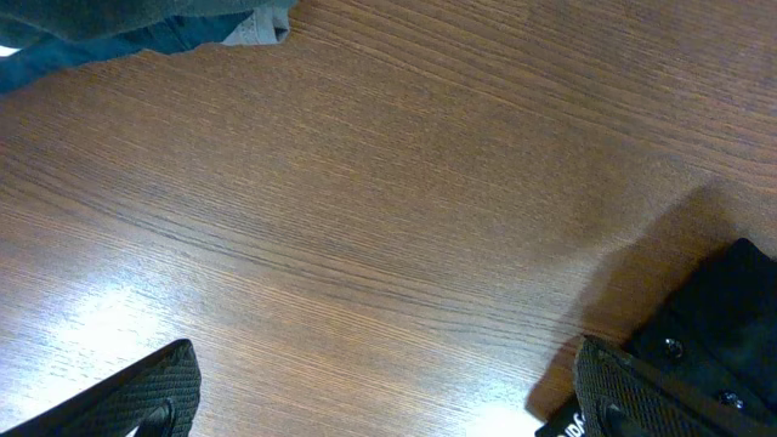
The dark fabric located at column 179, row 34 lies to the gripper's left.
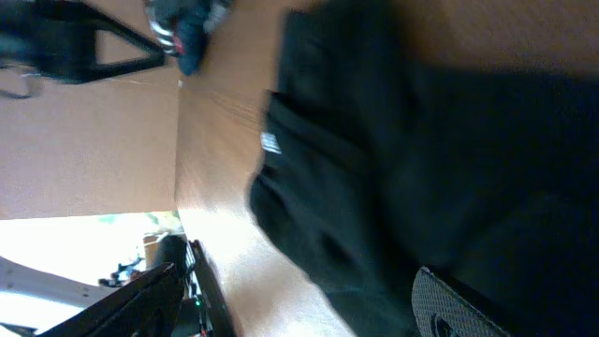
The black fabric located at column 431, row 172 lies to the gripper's right.
